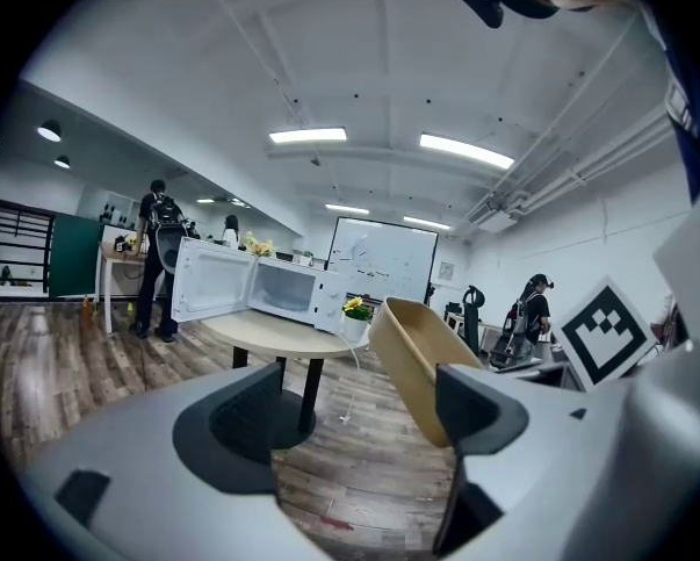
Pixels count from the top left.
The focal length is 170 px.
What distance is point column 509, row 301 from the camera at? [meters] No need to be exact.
roughly 2.9 meters
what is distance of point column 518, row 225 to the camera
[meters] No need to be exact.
roughly 2.9 meters
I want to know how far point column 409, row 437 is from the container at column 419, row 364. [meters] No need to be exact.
roughly 1.4 meters
